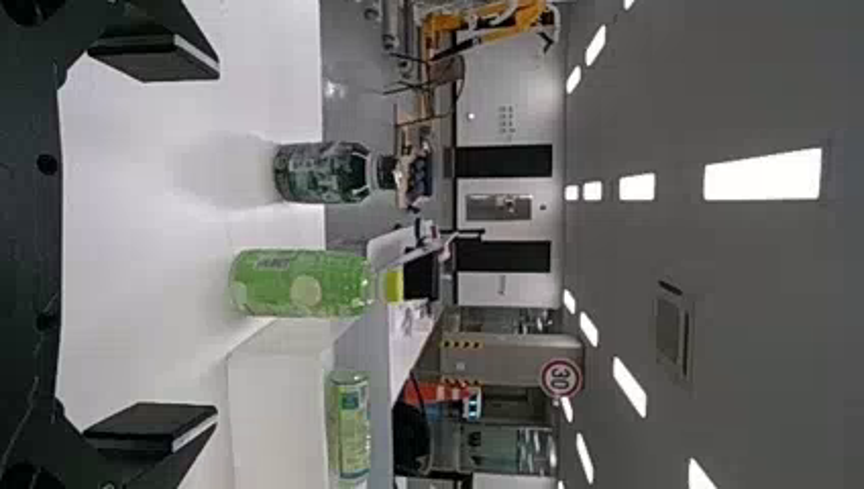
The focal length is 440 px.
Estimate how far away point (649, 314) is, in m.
4.82
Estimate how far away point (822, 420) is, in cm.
225.1
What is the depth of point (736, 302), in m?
3.04
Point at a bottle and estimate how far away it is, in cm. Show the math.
Position in the image: (329, 172)
Endpoints: (274, 172), (392, 172)
Apparent size = 392 − 274 = 118 px
Actual size ≈ 12.4 cm
Distance from the camera = focal length × actual size ÷ apparent size = 440 × 12.4 ÷ 118 = 46.2 cm
